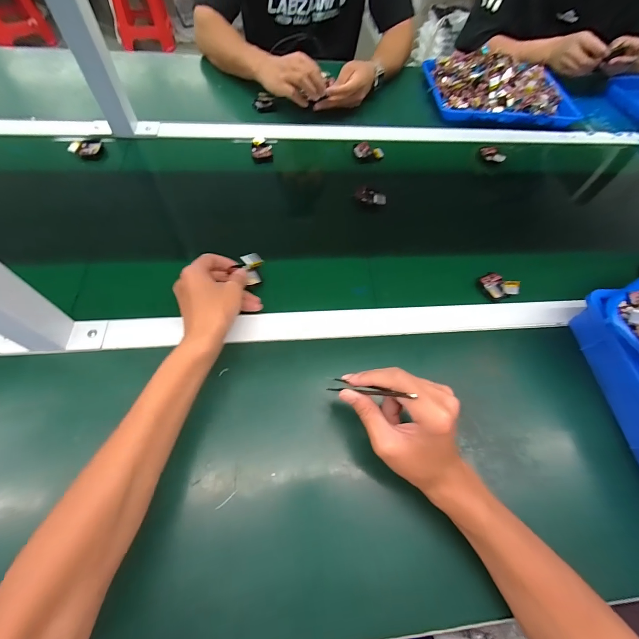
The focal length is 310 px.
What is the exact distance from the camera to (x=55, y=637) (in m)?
0.20

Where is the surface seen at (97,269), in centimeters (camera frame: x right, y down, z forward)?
(-32.3, -7.2, 45.6)

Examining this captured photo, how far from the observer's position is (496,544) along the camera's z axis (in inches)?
10.80

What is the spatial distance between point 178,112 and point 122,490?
2.993ft

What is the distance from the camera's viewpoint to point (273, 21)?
0.79m

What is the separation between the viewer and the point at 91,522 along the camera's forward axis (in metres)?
0.22

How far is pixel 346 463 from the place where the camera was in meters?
0.34

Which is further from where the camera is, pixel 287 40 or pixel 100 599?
pixel 287 40

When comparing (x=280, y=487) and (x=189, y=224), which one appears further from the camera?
(x=189, y=224)

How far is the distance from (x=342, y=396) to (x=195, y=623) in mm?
231

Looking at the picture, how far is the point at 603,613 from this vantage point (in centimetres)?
26.6

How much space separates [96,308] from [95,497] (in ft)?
1.01

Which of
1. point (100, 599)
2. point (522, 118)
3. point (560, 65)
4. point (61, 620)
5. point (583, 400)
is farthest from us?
point (560, 65)

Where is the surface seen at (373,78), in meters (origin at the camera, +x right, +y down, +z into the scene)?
(0.113, -0.505, 0.657)

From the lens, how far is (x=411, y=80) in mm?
757

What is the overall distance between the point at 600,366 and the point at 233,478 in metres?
0.47

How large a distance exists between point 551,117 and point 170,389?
90.6cm

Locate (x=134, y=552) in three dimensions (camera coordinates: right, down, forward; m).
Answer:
(-0.165, 0.208, 0.280)

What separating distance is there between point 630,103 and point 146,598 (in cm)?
131.1

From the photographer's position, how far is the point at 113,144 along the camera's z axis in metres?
0.58

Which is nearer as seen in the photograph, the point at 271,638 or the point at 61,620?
the point at 61,620

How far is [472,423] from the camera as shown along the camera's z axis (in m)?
0.38

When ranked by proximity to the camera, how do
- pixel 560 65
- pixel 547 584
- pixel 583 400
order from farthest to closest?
pixel 560 65 > pixel 583 400 > pixel 547 584
